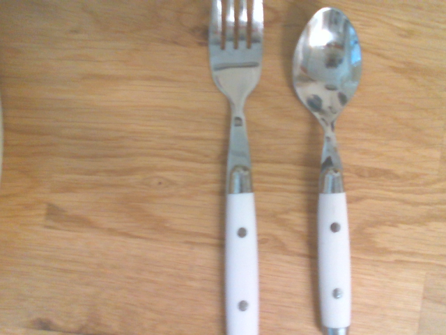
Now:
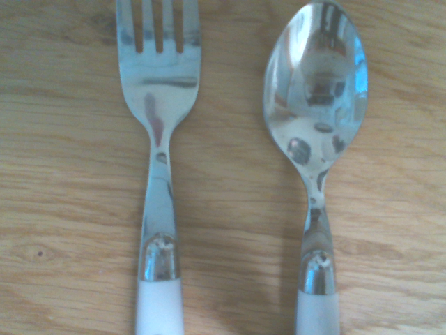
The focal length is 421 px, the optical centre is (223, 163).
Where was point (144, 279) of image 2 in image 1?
[231, 192]
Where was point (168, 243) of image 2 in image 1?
[245, 170]
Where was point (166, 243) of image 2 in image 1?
[244, 170]
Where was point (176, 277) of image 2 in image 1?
[251, 191]
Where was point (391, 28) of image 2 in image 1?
[387, 26]
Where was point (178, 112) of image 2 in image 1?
[247, 86]
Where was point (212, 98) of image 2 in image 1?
[268, 77]
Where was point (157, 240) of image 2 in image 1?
[238, 169]
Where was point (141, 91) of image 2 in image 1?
[223, 74]
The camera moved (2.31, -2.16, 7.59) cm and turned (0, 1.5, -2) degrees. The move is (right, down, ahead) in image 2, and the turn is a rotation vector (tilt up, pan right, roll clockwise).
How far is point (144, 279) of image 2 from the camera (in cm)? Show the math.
In image 1: (231, 192)
Lens distortion: small
Without the rotation = (231, 192) rotated by (0, -1.5, 2) degrees = (219, 192)
Shift in y = 192 - 279 = -87 px
Pixels from centre = 192 - 163 = 29 px
Depth = (focal length * move down - pixels from centre * move ahead) / shift = (421 * (-2.16) - 29 * 7.59) / (-87) = (-909.36 - 220.11) / (-87) = -1129.47 / (-87) = 13.0 cm
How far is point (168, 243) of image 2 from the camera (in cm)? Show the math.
In image 1: (245, 170)
Lens distortion: small
Without the rotation = (245, 170) rotated by (0, -1.5, 2) degrees = (234, 171)
Shift in y = 171 - 243 = -72 px
Pixels from centre = 171 - 163 = 8 px
Depth = (focal length * move down - pixels from centre * move ahead) / shift = (421 * (-2.16) - 8 * 7.59) / (-72) = (-909.36 - 60.72) / (-72) = -970.08 / (-72) = 13.5 cm
